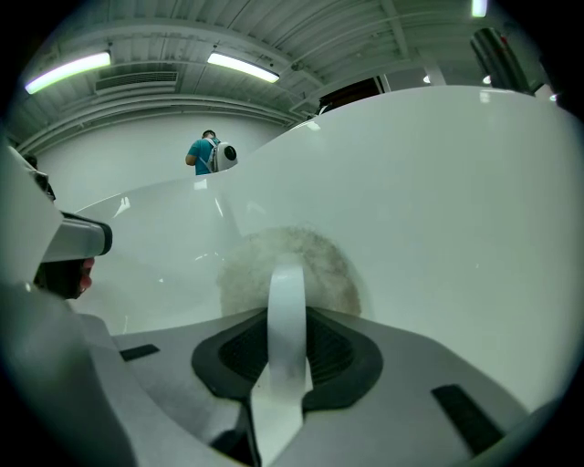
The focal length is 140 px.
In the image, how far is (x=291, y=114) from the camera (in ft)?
8.708

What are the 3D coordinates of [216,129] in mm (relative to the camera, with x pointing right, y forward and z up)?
(-1444, 2019, 2051)

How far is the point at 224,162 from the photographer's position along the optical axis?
4.192 feet

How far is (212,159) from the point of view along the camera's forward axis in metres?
1.258

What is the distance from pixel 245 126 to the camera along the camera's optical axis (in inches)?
94.29

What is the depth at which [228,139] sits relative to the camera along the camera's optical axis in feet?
7.323

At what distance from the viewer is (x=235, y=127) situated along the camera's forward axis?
2266 mm

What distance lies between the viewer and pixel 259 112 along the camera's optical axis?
2268 millimetres

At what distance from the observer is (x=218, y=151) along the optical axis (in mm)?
1214

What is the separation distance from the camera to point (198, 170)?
1.306m
